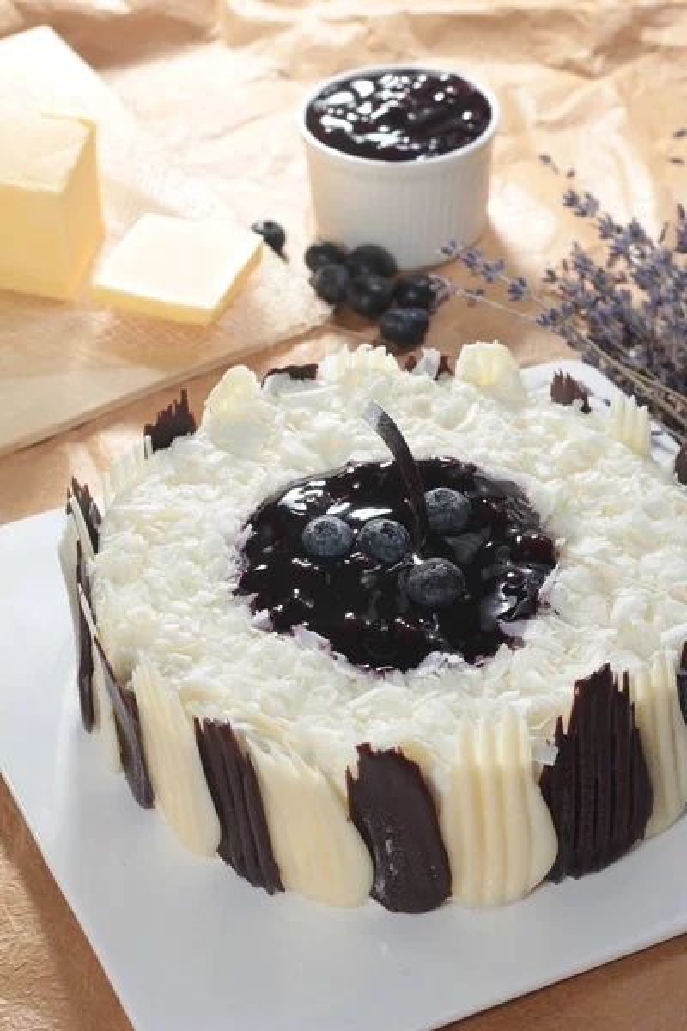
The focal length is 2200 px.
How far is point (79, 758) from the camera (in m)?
0.655
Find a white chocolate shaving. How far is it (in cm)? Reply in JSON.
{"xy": [495, 815], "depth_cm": 59.1}
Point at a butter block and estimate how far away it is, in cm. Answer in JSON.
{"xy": [177, 268], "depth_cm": 90.8}
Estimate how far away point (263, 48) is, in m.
1.127
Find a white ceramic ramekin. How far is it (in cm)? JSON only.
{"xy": [401, 189], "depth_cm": 92.1}
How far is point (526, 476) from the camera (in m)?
0.673
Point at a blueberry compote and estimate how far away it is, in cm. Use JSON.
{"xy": [395, 571], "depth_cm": 63.0}
